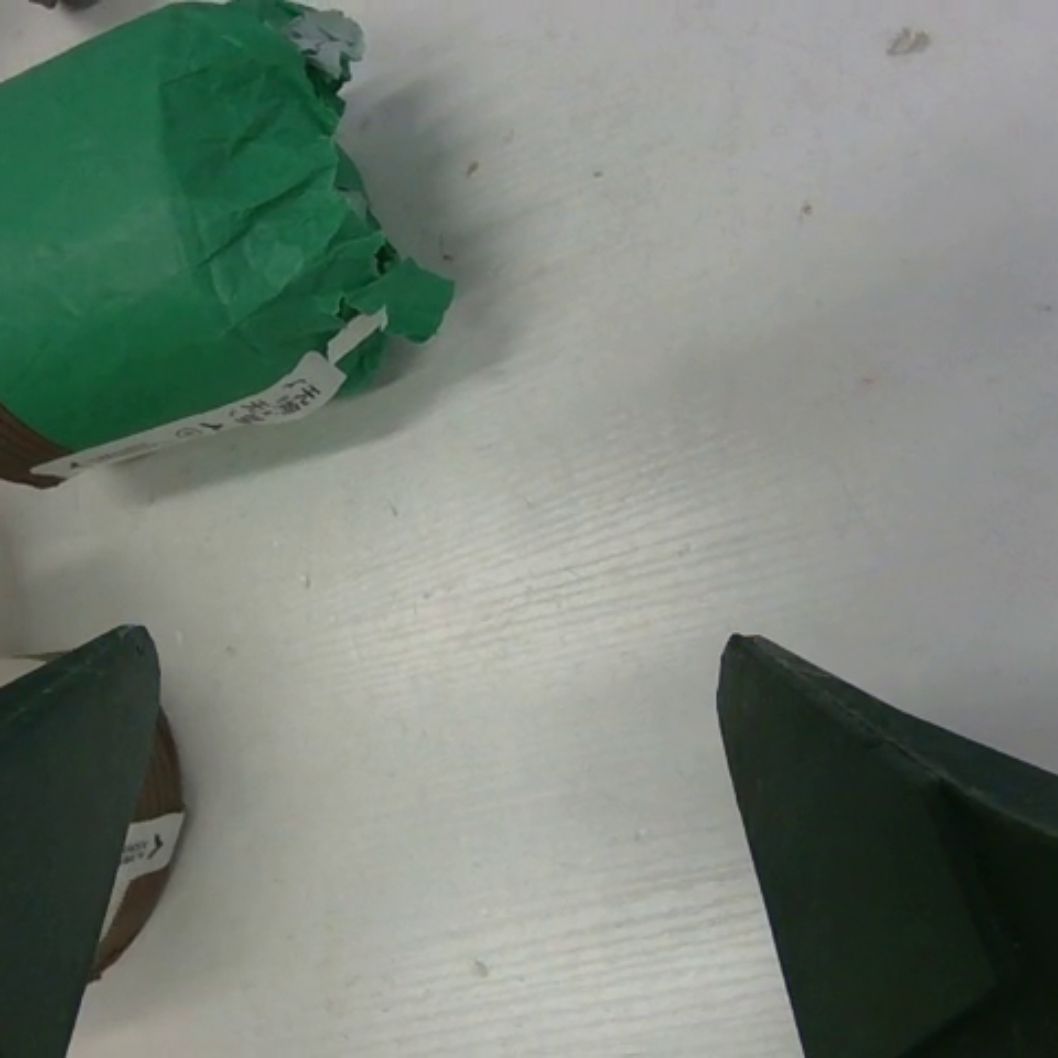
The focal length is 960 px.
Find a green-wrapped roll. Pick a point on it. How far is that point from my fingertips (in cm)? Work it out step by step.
Where the fingertips would meet: at (434, 645), depth ≈ 14.9 cm
Green-wrapped roll: at (126, 281), depth ≈ 24.1 cm
Ahead = object depth − fingertip depth = 24.1 − 14.9 = 9.2 cm
Right of the fingertips ≈ -7.9 cm
Down from the fingertips ≈ -8.0 cm
Distance = √(ahead² + right² + down²) = √(9.2² + (-7.9)² + (-8.0)²) = 14.5 cm
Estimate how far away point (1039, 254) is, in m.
0.25
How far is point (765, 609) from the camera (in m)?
0.27
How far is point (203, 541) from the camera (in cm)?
33.7
